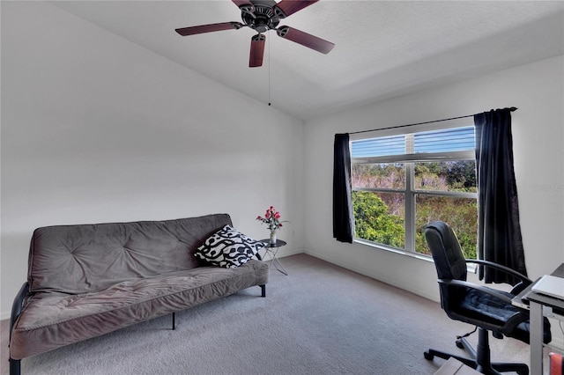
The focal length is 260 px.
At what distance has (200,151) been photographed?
11.5 ft

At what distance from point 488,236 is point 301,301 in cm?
184

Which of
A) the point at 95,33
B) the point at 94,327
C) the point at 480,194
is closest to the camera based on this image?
the point at 94,327

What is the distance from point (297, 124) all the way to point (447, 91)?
229 cm

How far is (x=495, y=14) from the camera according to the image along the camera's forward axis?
174 centimetres

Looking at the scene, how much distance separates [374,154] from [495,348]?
7.39 feet

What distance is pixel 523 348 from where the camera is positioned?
6.59 feet

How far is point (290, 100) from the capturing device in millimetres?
3758

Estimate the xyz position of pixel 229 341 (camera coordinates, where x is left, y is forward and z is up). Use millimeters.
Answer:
(421, 2088, -1243)

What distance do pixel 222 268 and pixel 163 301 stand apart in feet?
2.20

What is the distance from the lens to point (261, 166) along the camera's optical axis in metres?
4.04

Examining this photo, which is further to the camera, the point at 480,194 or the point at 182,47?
the point at 182,47

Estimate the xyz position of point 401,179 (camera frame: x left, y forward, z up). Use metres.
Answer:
(-1.46, 3.19, 0.10)

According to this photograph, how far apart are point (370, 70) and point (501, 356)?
2.64 metres

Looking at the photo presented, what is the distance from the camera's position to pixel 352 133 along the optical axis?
3.62 meters

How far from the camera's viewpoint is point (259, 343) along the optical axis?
2.06 metres

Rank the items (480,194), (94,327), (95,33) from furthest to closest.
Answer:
(95,33), (480,194), (94,327)

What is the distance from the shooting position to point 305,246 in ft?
14.9

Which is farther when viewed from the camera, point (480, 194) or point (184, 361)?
point (480, 194)

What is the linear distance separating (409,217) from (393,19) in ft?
6.93

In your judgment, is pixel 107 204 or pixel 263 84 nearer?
pixel 107 204

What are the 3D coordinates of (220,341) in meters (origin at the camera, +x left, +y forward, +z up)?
(0.49, 2.09, -1.24)

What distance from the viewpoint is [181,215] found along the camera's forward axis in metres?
3.35
